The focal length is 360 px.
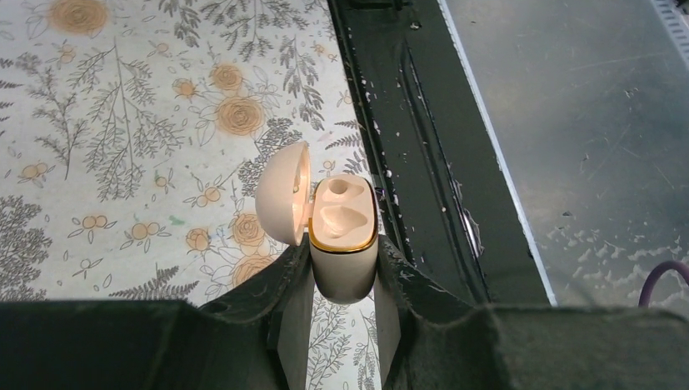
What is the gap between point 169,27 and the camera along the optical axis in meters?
0.34

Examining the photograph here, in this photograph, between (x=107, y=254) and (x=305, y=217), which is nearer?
(x=305, y=217)

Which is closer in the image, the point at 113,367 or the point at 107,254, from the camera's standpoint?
the point at 113,367

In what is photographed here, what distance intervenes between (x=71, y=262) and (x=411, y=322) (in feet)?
0.96

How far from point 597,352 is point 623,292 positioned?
0.41 meters

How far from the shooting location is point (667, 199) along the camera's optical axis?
1.290 feet

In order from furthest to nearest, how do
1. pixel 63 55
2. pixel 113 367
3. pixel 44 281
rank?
pixel 63 55 > pixel 44 281 > pixel 113 367

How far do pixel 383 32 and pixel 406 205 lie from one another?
0.19m

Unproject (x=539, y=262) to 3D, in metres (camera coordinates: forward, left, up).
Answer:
(0.335, -0.185, -0.064)

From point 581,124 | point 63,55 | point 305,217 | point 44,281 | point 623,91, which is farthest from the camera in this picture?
point 623,91

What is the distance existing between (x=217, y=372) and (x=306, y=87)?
12.93 inches

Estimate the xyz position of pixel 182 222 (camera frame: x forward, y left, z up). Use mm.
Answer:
(287, 130, -22)

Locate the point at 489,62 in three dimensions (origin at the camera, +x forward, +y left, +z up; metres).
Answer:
(0.403, -0.165, 0.150)

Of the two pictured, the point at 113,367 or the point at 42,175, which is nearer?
the point at 113,367

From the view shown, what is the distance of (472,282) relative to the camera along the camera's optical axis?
31.7 centimetres

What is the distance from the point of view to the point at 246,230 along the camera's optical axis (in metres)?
0.29

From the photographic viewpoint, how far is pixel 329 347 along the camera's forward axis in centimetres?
27.9

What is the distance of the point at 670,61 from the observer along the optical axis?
472 millimetres

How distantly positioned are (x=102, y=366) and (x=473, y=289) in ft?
1.06

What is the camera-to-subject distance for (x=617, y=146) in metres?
0.40

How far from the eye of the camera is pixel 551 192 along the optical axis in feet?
1.20

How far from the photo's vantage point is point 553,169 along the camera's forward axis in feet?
1.23

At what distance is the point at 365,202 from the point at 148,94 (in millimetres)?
274
